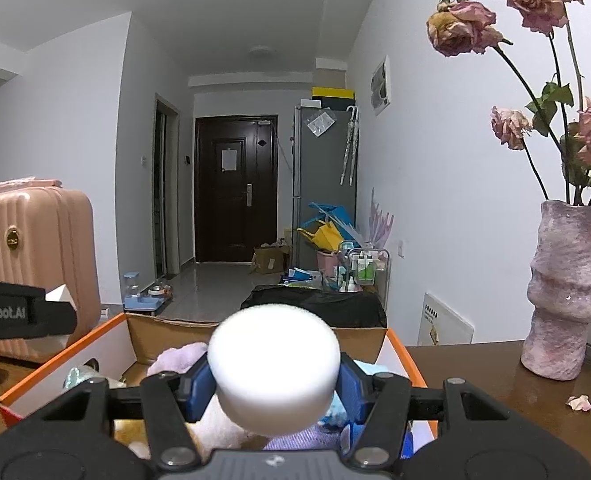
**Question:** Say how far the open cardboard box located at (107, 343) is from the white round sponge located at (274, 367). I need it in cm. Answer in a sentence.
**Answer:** The actual distance between the open cardboard box located at (107, 343) and the white round sponge located at (274, 367) is close to 30.2 cm.

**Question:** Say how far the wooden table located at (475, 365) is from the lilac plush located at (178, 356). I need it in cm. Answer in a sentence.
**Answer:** The actual distance between the wooden table located at (475, 365) and the lilac plush located at (178, 356) is close to 39.1 cm.

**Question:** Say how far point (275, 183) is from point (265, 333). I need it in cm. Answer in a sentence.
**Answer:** The actual distance between point (275, 183) and point (265, 333) is close to 461.6 cm.

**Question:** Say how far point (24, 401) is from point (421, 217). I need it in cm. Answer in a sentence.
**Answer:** The actual distance between point (24, 401) and point (421, 217) is close to 154.4 cm.

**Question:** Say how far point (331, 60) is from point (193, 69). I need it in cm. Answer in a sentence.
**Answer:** The actual distance between point (331, 60) and point (193, 69) is close to 183.7 cm.

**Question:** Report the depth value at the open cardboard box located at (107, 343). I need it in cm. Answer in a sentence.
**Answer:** The photo places the open cardboard box located at (107, 343) at a depth of 32.1 cm.

